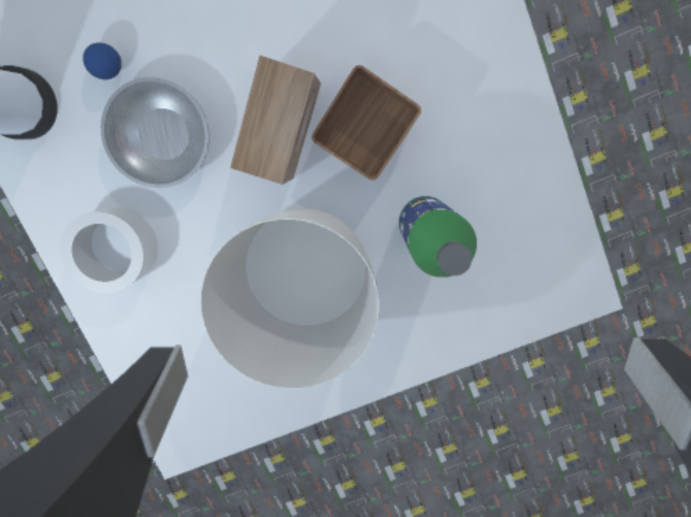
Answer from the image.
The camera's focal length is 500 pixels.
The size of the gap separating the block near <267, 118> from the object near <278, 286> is 0.031 meters.
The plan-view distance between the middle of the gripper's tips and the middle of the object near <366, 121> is 0.068 meters.
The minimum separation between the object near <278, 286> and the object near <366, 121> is 0.062 meters.
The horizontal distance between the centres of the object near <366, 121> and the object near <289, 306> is 0.206 meters.
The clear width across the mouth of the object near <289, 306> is 0.185 meters.
